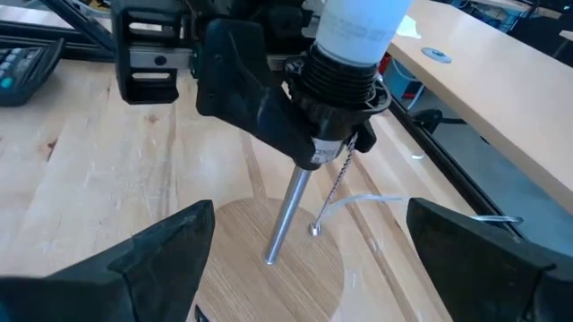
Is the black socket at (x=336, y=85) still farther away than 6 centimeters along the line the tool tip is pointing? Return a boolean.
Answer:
False
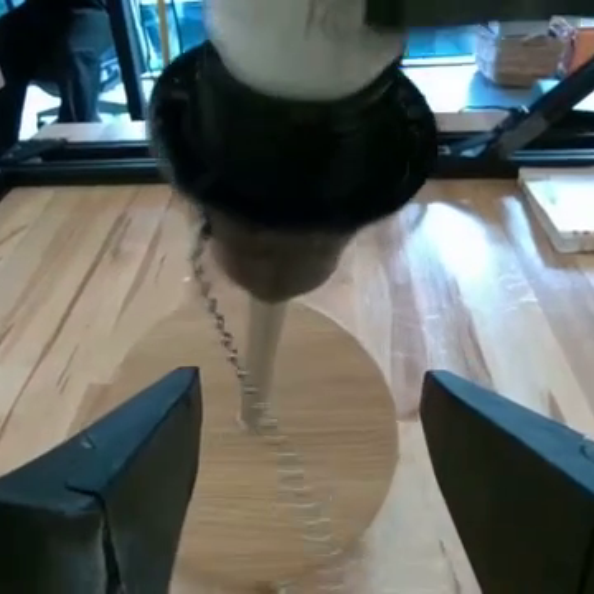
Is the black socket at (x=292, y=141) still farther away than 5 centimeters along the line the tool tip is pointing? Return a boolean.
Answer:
False
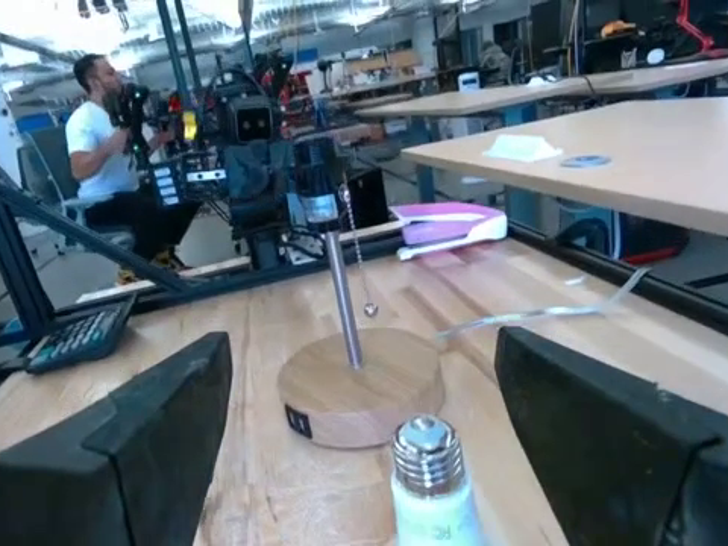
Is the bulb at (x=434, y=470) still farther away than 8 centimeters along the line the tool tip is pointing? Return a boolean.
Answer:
False
